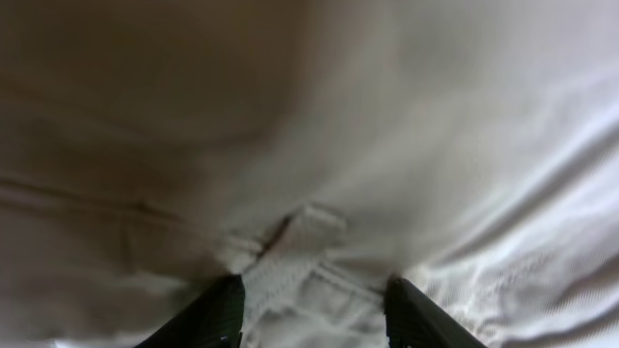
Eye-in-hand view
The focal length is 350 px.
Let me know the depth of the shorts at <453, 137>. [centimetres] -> I'd estimate 9.0 cm.
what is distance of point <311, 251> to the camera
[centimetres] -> I'd estimate 9.9 cm.
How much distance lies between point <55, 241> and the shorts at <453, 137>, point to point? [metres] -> Around 0.101 m, point to point.
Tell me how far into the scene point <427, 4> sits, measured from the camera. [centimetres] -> 7.3 cm.
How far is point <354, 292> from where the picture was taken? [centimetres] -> Roughly 11.0 cm.
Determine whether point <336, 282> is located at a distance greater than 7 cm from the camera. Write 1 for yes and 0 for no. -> 1
